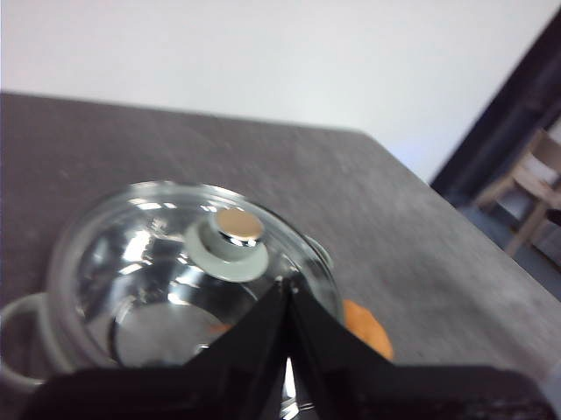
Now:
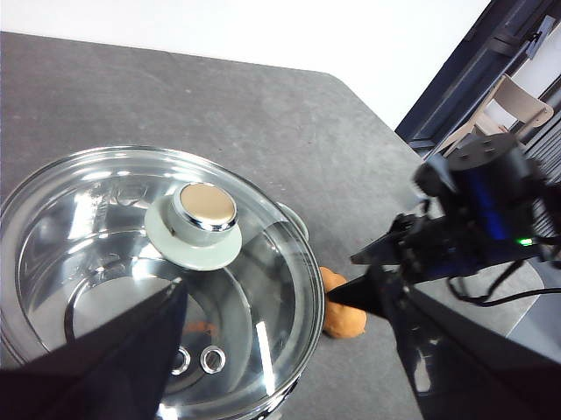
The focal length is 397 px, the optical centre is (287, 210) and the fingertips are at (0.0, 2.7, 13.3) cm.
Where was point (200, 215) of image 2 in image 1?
[232, 232]
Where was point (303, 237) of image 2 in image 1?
[327, 264]
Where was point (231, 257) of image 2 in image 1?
[258, 271]
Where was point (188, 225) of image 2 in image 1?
[221, 241]
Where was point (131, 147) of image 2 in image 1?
[175, 183]
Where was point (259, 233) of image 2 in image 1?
[280, 258]
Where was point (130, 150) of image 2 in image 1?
[174, 187]
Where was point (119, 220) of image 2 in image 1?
[160, 250]
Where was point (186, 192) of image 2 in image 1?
[221, 214]
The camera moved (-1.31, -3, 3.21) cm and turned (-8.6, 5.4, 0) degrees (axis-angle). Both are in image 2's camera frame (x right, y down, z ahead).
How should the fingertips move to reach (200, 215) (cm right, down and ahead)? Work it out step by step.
Match in image 1: (232, 232)
Lens distortion: small
Without the rotation = (232, 232) rotated by (8.6, -5.4, 0) degrees = (193, 172)
Parallax in y = 172 − 215 = -43 px
Pixels from centre = 172 − 210 = -38 px
Depth = (focal length × move down − pixels from centre × move ahead) / parallax = (397 × (-3) − (-38) × 3.21) / (-43) = (-1191 − (-121.98)) / (-43) = -1069.02 / (-43) = 24.9 cm
Right of the camera = (x − centre x) × depth / focal length = (200 − 287) × 24.9 / 397 = -5.5 cm
Down from the camera = (y − centre y) × depth / focal length = (215 − 210) × 24.9 / 397 = 0.3 cm
Offset = (right, down, depth) − fingertips = (-5.5, 0.3, 24.9) − (0.0, 2.7, 13.3) = (-5.5, -2.4, 11.6) cm
Would closing now pinch that exact spot? no
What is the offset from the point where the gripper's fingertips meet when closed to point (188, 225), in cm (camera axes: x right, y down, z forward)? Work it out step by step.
Match in image 1: (221, 241)
Lens distortion: small
Without the rotation = (221, 241) rotated by (8.6, -5.4, 0) degrees = (182, 181)
Parallax in y = 181 − 225 = -44 px
Pixels from centre = 181 − 210 = -29 px
Depth = (focal length × move down − pixels from centre × move ahead) / parallax = (397 × (-3) − (-29) × 3.21) / (-44) = (-1191 − (-93.09)) / (-44) = -1097.91 / (-44) = 25.0 cm
Right of the camera = (x − centre x) × depth / focal length = (188 − 287) × 25.0 / 397 = -6.2 cm
Down from the camera = (y − centre y) × depth / focal length = (225 − 210) × 25.0 / 397 = 0.9 cm
Offset = (right, down, depth) − fingertips = (-6.2, 0.9, 25.0) − (0.0, 2.7, 13.3) = (-6.2, -1.8, 11.7) cm
Would closing now pinch that exact spot? no
